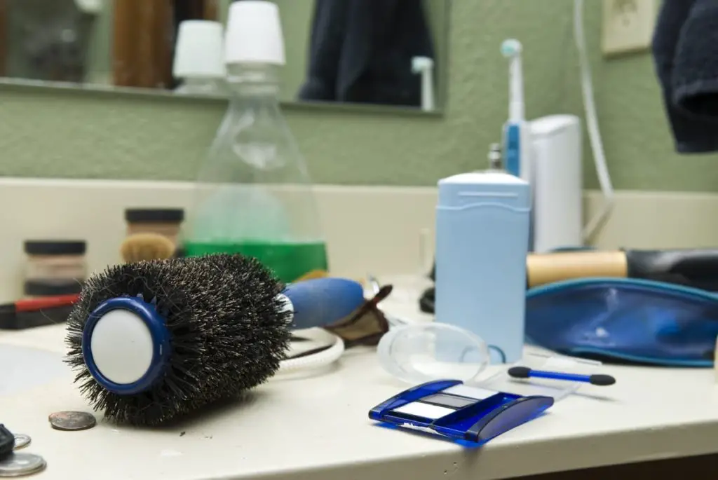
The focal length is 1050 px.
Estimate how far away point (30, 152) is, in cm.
80.4
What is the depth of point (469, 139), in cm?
97.7
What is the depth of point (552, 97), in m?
1.011
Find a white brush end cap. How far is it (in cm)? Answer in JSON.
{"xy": [122, 347], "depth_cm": 47.4}
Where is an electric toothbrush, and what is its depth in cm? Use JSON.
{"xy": [515, 116], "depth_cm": 90.6}
